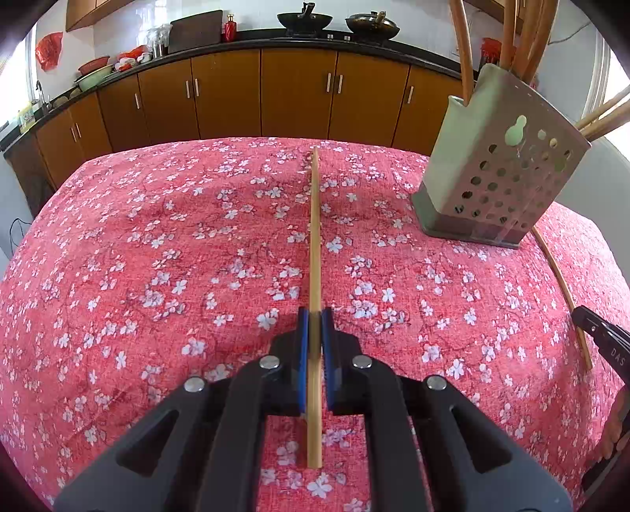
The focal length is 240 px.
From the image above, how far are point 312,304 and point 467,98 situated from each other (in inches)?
6.48

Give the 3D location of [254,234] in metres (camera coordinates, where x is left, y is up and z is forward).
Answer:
(0.041, 0.016, 0.166)

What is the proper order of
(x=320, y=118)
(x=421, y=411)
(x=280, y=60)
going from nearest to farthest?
(x=421, y=411), (x=280, y=60), (x=320, y=118)

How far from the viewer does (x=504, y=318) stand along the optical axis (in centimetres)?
13.5

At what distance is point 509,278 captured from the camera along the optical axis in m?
0.160

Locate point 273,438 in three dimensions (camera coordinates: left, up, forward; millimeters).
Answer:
(19, -85, 89)

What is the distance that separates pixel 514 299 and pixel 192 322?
0.773ft

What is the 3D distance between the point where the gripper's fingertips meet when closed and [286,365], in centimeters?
5.3

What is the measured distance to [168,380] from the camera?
0.098 metres

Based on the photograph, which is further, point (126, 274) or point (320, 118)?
point (320, 118)

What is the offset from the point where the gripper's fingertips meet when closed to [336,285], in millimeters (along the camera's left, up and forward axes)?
(-14, 18, 15)

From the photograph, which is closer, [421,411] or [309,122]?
[421,411]

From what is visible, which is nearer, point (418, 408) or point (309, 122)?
point (418, 408)

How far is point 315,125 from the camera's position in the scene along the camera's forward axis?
120.1 centimetres

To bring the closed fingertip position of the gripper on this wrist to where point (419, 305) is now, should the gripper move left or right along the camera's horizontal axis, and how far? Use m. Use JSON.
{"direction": "right", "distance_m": 0.067}

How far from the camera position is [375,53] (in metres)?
0.855

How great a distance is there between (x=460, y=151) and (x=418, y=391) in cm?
15.0

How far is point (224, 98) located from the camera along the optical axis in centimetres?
104.3

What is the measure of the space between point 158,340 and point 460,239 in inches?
9.34

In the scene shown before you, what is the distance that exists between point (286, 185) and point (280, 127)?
1213 millimetres

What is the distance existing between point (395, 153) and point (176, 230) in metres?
0.256

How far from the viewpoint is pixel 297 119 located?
3.847 ft

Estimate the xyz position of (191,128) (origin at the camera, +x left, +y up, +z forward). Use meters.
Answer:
(0.721, 0.765, 1.159)

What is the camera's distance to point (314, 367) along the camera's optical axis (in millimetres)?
110

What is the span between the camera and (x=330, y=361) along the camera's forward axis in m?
0.081

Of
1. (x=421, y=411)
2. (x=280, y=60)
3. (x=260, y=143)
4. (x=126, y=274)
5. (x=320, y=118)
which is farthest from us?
(x=320, y=118)

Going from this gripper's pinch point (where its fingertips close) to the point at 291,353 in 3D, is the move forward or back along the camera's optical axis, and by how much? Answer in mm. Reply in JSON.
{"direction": "back", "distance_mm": 45}
